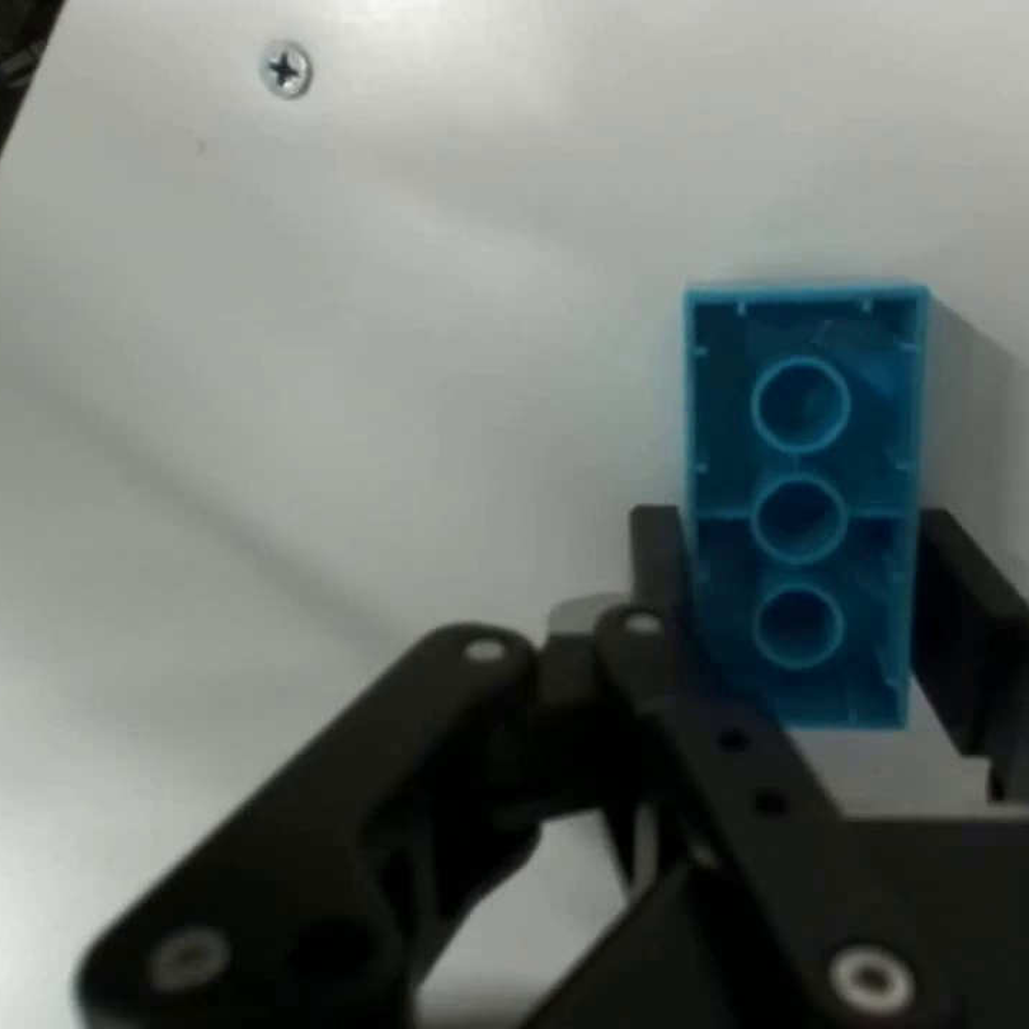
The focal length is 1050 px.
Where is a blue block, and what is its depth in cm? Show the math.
Pixel: (808, 352)
Edge pixels: (808, 287), (808, 725)
Apparent span = 725 − 287 = 438 px
Real span ≈ 6.3 cm
Depth = focal length × real span / apparent span = 1050 × 6.3 / 438 = 15.1 cm
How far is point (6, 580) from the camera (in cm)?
19.2
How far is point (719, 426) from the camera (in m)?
0.148
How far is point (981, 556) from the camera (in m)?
0.148
